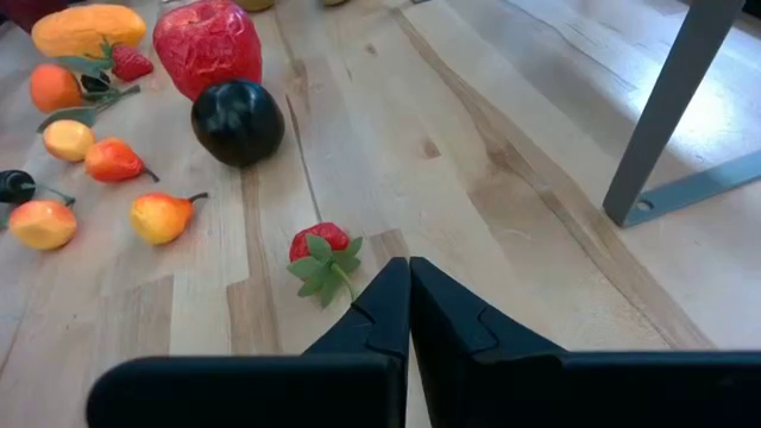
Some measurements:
To reach the red apple in this image, which way should the strawberry @ x=324, y=250 go vertically?
up
What horizontal direction, left or right, takes the red apple to the strawberry @ x=324, y=250 in this picture?
right
Should the gripper move right or left so that it ends up closer to the red fruit @ x=133, y=65?
left
In the image, which vertical direction moves the gripper away from the red fruit @ x=133, y=65?
down
To reach where the strawberry @ x=324, y=250 sits, must the red fruit @ x=133, y=65 move closer to the camera or farther from the camera?
closer
Using the red apple as the baseline, is the strawberry @ x=324, y=250 farther from the camera or closer to it?
closer
